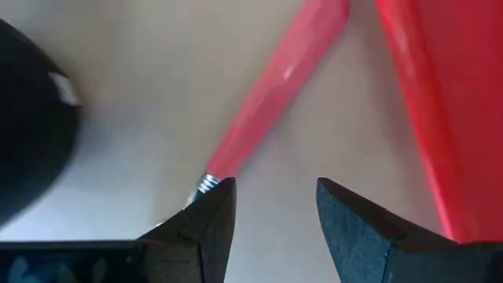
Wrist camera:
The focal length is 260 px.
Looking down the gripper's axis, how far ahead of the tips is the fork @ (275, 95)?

0.032 m more.

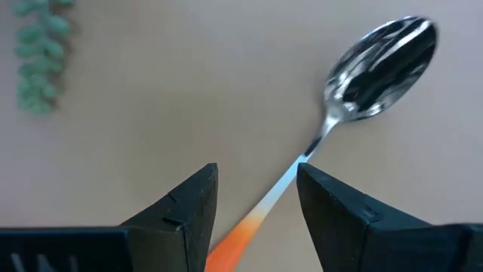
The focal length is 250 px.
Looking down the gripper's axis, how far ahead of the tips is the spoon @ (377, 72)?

0.029 m more.

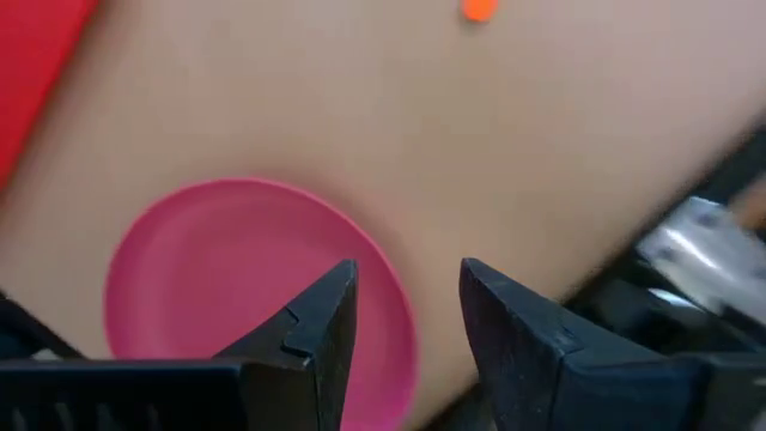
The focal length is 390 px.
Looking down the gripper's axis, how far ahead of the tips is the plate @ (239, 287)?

0.191 m more.

